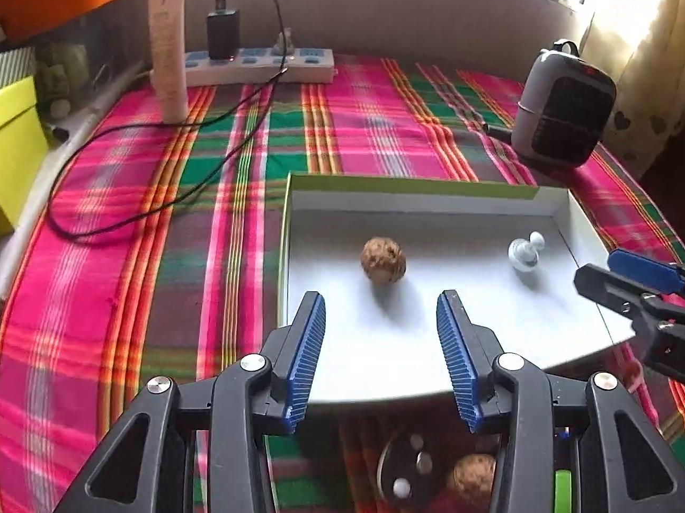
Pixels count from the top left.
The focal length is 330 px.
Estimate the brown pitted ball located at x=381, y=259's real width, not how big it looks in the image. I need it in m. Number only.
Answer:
0.027
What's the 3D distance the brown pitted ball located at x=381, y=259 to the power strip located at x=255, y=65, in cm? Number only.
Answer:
31.8
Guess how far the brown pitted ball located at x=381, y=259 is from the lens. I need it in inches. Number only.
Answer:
7.4
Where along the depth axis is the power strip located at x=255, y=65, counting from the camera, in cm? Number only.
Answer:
36.0
